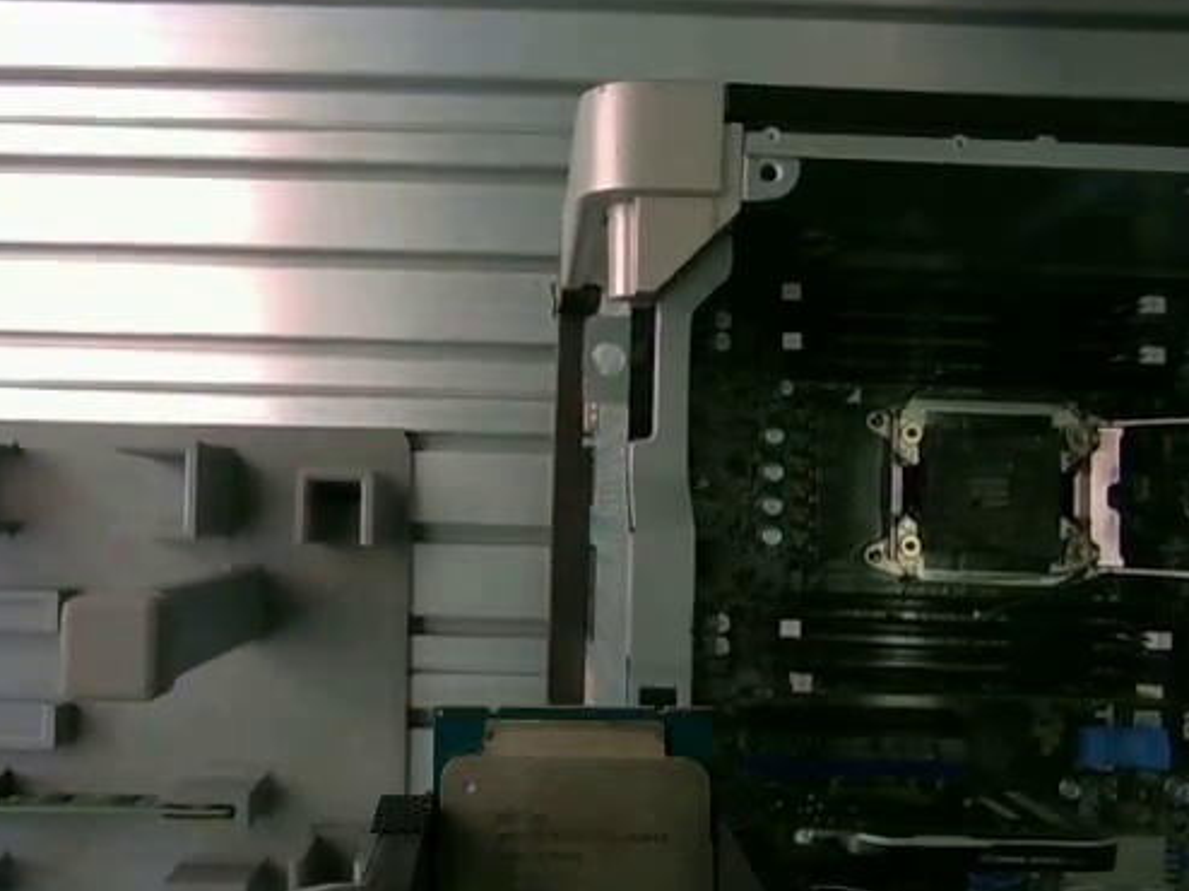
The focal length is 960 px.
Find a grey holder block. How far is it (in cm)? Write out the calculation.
Pixel: (126, 641)
Opposite edges: (157, 592), (170, 688)
Span in the image = √((170 - 157)² + (688 - 592)²) = 97 px
True span ≈ 2.9 cm
Depth = focal length · true span / span in the image = 960 · 2.9 / 97 = 28.7 cm
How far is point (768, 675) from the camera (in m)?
0.389
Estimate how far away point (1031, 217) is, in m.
0.309
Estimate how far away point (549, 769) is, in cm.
14.9
